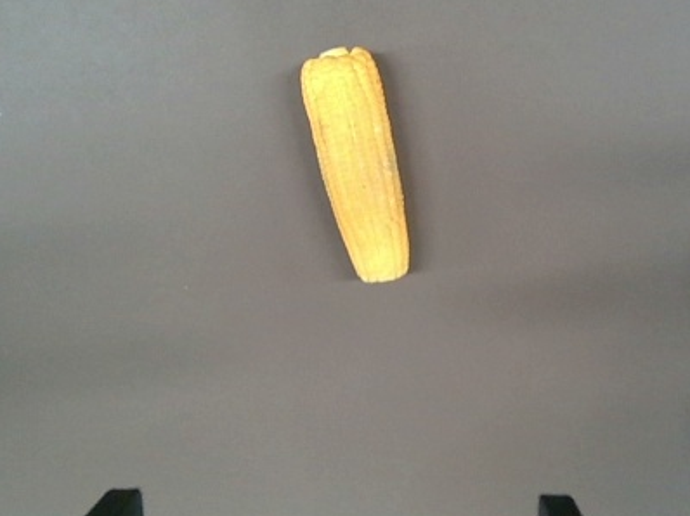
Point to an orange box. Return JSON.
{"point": null}

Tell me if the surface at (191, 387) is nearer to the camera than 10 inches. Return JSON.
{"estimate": false}

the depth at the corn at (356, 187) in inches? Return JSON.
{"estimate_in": 17.0}

